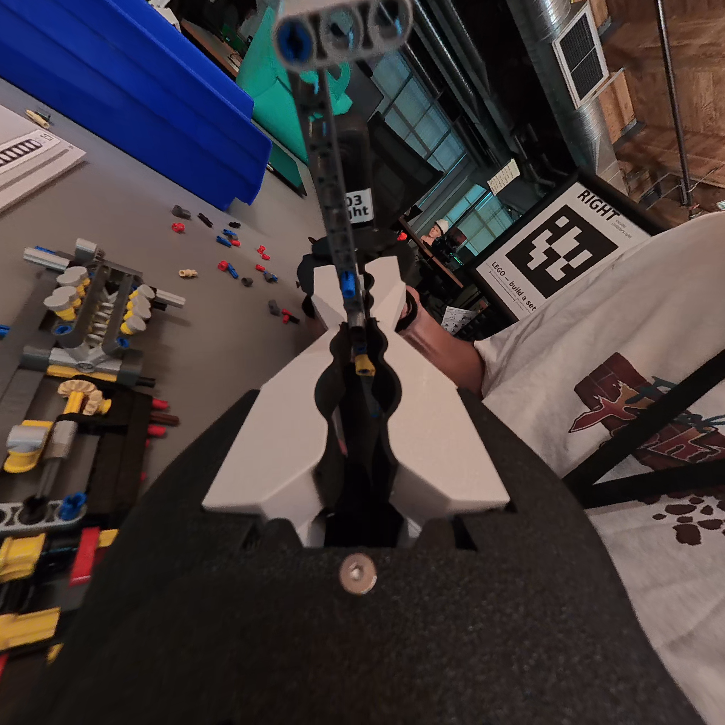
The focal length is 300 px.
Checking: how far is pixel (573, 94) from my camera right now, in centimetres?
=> 295.7 centimetres
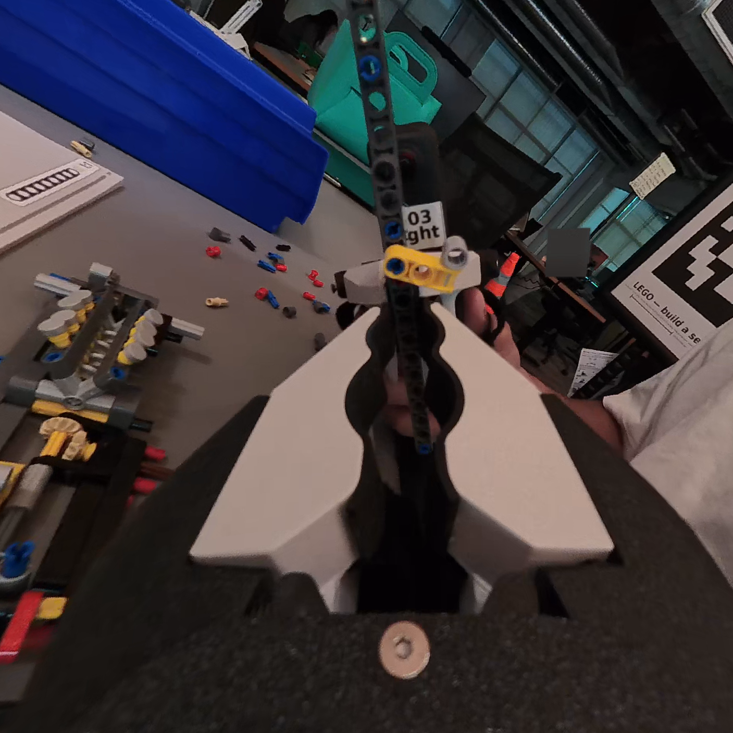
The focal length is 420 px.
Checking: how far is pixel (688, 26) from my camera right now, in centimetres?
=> 282.3 centimetres
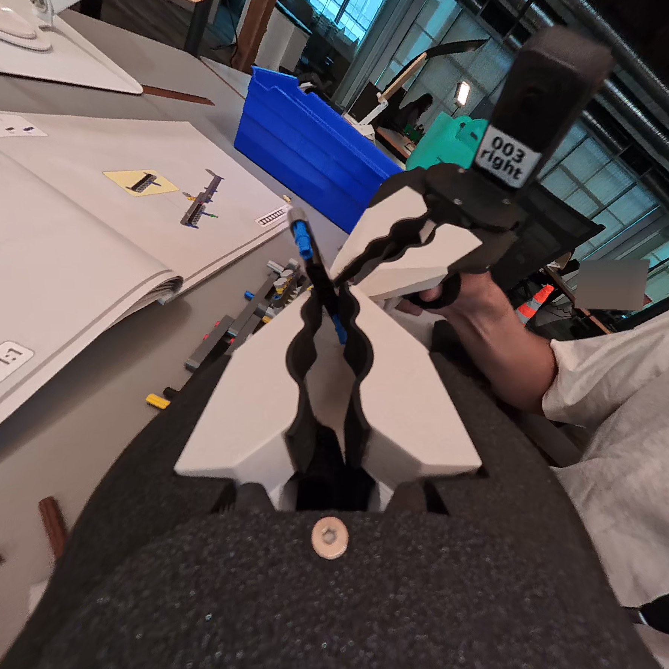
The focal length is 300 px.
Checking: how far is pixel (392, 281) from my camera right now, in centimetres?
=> 16.5 centimetres
